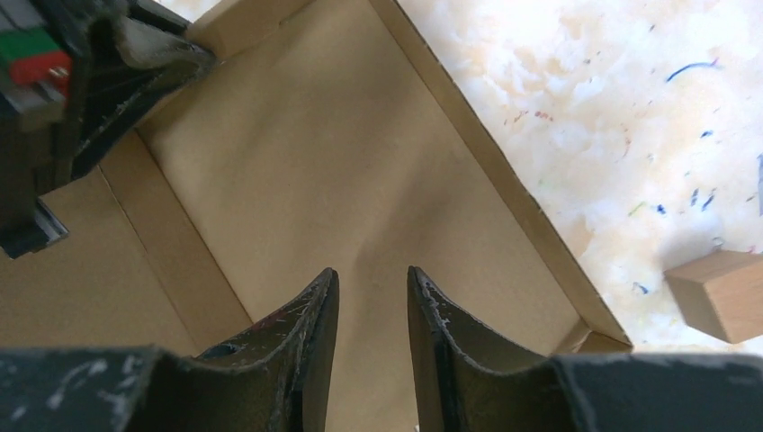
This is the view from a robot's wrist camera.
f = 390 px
- A gripper heading camera-left to come level with the block @ x=716, y=283 halts here. Which error is this, stopped short or overshot?
- overshot
- Would telling the robot to swing its gripper rightward in the camera frame send it toward it or away from it, with respect to the block @ x=716, y=283?
- toward it
